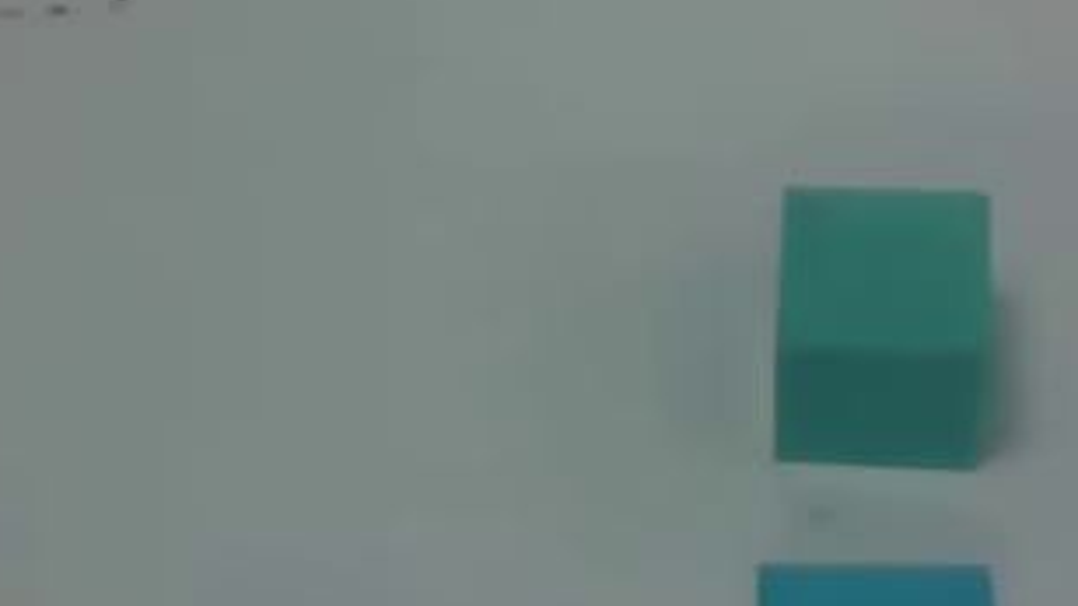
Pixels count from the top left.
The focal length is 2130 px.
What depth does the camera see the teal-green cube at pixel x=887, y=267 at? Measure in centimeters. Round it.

I'd say 41 centimeters.

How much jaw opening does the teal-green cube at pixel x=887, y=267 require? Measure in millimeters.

That'd be about 39 millimeters.

